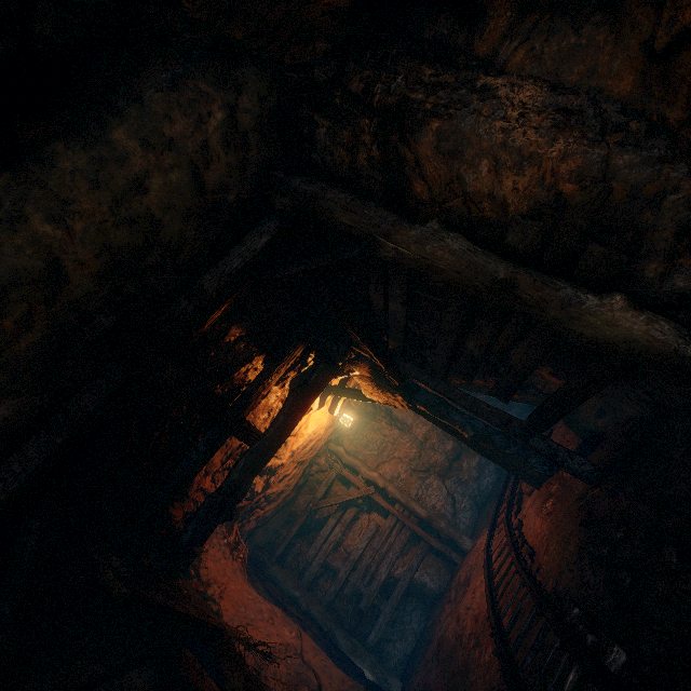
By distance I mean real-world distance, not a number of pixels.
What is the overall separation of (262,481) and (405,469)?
4.89 metres

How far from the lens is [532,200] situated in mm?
2547

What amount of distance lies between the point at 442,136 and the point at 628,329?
1.93m

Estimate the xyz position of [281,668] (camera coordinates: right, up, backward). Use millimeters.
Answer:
(-1036, -5217, -5574)

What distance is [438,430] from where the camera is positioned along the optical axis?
35.6 feet

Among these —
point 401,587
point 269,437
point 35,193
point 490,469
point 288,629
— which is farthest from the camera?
point 490,469

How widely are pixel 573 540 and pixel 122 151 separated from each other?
18.3 ft

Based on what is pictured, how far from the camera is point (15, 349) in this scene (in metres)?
2.54

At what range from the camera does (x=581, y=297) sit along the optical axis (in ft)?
7.64

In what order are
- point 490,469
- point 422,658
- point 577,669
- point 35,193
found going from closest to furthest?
point 35,193 → point 577,669 → point 422,658 → point 490,469

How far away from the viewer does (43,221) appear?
8.18 ft

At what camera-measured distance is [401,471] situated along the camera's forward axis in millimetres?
10484

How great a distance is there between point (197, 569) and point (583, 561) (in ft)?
16.5

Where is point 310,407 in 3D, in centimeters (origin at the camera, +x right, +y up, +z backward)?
(-55, -97, -538)

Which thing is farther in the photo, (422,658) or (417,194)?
(422,658)

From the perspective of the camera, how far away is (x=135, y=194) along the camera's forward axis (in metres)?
2.77

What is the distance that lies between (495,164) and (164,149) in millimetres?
2643

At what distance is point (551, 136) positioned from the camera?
2.38 m

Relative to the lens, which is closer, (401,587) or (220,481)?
(220,481)

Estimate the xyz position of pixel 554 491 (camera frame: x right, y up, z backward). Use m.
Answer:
(3.24, -2.27, -5.36)

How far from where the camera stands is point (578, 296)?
2336mm

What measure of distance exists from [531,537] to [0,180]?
287 inches

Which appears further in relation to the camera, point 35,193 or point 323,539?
point 323,539
